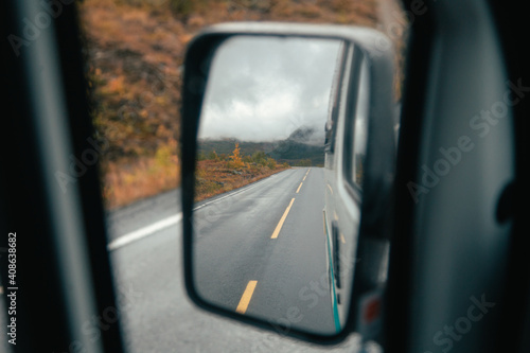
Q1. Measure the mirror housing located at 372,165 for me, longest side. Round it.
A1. 11 in

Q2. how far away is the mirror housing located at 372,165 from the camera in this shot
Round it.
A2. 17 in

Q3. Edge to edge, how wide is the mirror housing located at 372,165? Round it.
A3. 8 in

